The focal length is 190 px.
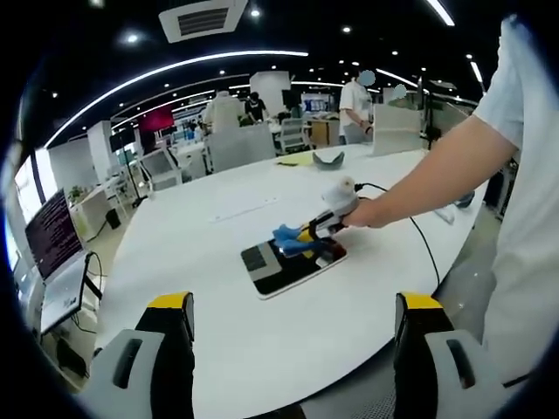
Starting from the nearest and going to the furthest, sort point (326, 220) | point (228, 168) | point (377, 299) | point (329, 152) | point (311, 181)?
point (377, 299) < point (326, 220) < point (311, 181) < point (228, 168) < point (329, 152)

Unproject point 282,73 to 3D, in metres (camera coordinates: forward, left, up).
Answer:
(4.636, 0.258, 4.467)

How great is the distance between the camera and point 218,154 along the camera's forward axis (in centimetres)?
113.9

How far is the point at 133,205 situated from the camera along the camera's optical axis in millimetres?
2905

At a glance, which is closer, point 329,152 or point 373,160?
point 373,160

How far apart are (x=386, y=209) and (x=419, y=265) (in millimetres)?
197

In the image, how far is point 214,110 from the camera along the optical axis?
1809mm

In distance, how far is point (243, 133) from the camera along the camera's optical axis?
1182mm

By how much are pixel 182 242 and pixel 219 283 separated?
246mm

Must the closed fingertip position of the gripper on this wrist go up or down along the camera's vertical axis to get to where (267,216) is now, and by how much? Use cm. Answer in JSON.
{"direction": "up", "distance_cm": 4.5}

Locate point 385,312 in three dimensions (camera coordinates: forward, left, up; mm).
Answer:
(286, -183, -190)

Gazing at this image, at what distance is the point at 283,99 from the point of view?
11.234 ft

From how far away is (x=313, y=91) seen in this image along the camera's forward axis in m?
5.105

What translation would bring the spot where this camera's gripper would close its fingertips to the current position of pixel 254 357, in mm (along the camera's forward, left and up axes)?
(118, 59, -194)

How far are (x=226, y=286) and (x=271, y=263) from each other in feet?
0.397

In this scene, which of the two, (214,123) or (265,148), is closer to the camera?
(265,148)

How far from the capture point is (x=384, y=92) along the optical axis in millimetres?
4507

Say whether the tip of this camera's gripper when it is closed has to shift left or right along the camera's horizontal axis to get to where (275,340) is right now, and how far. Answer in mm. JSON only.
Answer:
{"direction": "left", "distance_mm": 24}

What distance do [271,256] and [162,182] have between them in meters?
1.950

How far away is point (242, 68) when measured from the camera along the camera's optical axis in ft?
13.464

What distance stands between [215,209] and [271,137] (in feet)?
2.671

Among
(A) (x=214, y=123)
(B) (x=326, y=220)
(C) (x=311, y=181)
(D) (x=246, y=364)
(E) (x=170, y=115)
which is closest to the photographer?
(D) (x=246, y=364)

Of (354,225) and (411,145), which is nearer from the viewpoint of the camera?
(354,225)

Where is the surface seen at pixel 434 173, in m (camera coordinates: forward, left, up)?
(0.219, -0.224, 0.064)

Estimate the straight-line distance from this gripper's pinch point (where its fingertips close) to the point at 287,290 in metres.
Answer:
0.265

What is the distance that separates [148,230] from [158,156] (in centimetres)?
135.3

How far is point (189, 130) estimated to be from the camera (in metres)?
4.961
